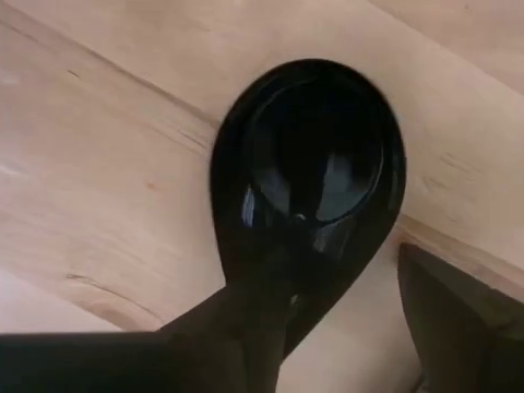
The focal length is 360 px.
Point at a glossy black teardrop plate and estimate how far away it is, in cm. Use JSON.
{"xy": [309, 158], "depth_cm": 9.8}
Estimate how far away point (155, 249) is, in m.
0.121
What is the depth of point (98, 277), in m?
0.128
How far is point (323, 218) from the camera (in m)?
0.103
